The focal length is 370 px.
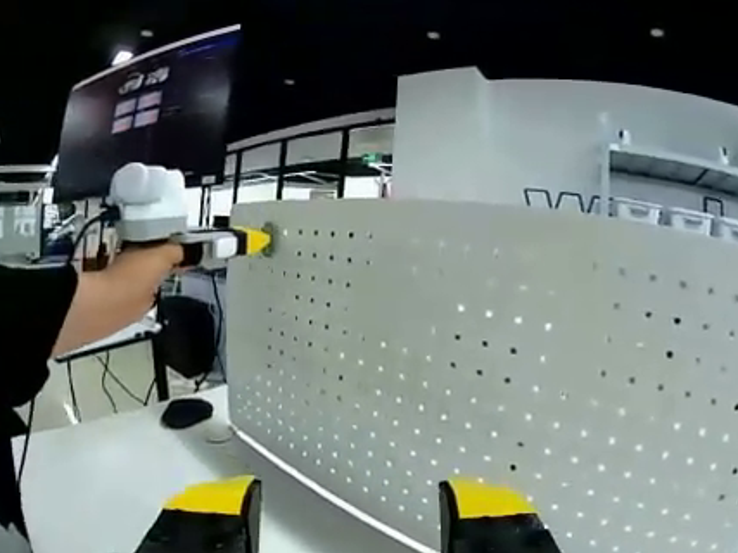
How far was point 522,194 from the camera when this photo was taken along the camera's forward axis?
261.8cm

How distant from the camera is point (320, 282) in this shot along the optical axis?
404mm

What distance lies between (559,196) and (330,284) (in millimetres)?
2607

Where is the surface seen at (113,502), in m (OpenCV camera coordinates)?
(-0.319, 0.277, 0.308)

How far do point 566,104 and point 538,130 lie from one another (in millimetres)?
341

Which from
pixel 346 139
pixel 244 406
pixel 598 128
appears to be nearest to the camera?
pixel 244 406

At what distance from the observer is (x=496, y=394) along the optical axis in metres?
0.284

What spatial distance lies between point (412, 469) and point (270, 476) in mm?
226

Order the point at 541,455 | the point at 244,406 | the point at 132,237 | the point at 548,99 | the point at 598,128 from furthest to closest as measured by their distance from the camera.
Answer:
the point at 548,99 > the point at 598,128 > the point at 244,406 > the point at 132,237 > the point at 541,455

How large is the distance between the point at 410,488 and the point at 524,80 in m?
3.143

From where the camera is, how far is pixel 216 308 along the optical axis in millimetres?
2509

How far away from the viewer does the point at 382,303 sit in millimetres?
353

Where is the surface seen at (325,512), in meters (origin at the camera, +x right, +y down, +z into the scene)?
(-0.050, 0.292, 0.383)

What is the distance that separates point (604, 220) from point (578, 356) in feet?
0.343

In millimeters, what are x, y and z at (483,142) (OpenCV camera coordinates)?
(923, -1088, 2713)

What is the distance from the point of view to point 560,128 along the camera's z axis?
2.395 metres

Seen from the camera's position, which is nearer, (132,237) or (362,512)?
(132,237)

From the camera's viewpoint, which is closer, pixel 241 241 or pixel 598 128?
pixel 241 241

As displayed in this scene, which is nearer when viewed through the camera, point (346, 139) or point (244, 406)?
point (244, 406)

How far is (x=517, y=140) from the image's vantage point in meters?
2.607

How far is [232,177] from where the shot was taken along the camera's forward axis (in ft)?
15.634

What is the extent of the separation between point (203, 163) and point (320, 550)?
2.133ft

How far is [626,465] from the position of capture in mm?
209
